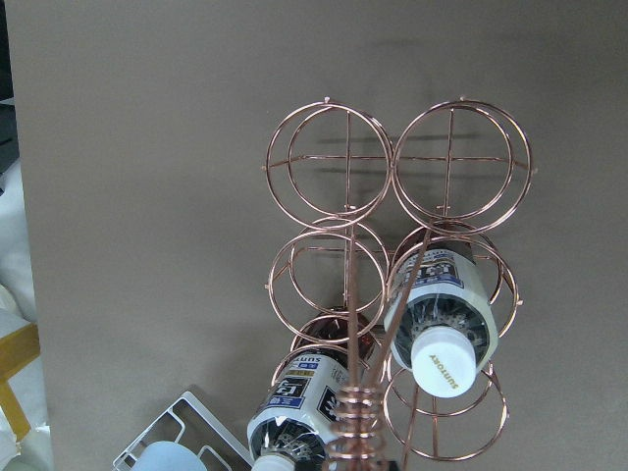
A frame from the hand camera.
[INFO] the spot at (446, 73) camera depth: 0.404 m
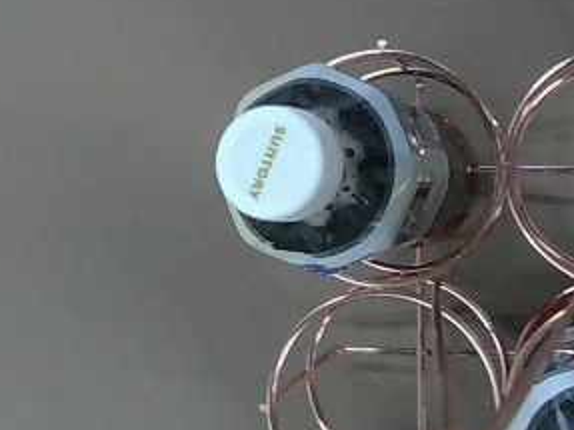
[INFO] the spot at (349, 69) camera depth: 0.448 m
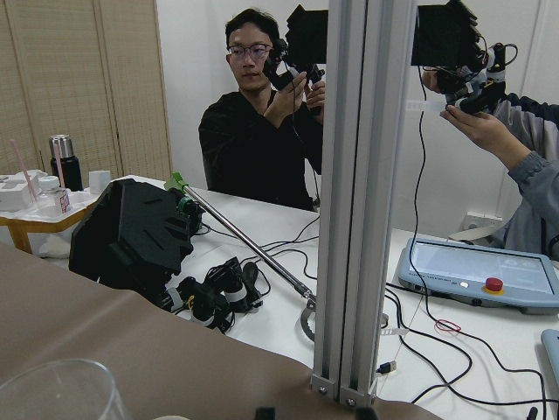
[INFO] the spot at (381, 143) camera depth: 0.322 m
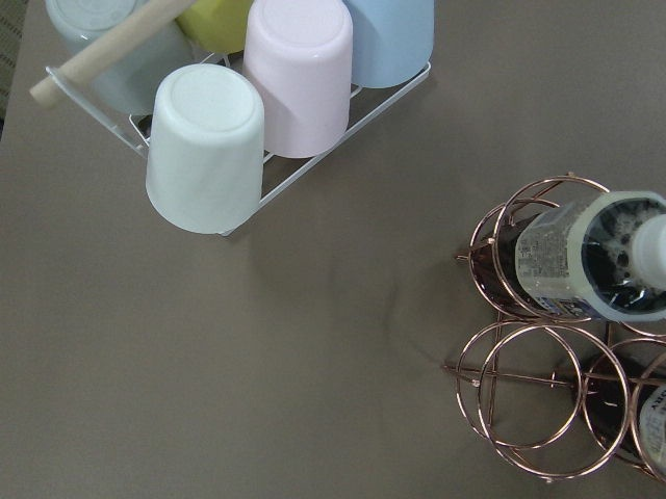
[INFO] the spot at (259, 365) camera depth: 0.388 m
